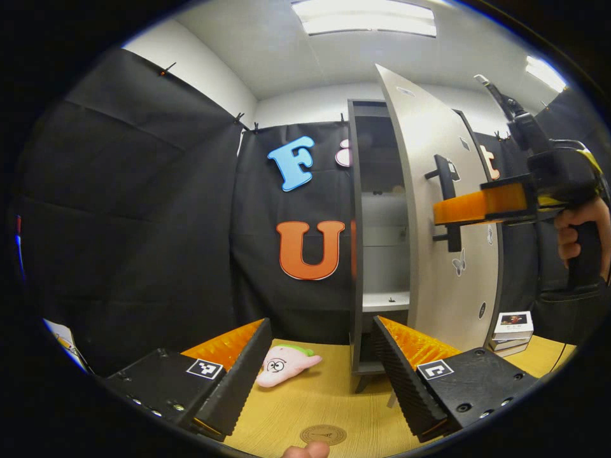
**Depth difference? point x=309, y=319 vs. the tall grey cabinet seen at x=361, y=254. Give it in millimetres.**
Around 439 mm, I think.

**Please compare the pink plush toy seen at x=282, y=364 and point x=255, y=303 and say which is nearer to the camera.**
Should be the pink plush toy seen at x=282, y=364.

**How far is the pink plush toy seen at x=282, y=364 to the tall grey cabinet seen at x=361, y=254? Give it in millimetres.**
Close to 447 mm.

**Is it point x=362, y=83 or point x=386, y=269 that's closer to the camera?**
Point x=386, y=269, by the look of it.

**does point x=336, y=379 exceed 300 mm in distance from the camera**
yes

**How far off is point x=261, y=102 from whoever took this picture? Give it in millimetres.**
Estimated at 1856 mm.

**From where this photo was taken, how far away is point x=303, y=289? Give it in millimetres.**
Approximately 889 mm.

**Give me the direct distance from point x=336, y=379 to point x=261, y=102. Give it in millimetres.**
Around 2655 mm.

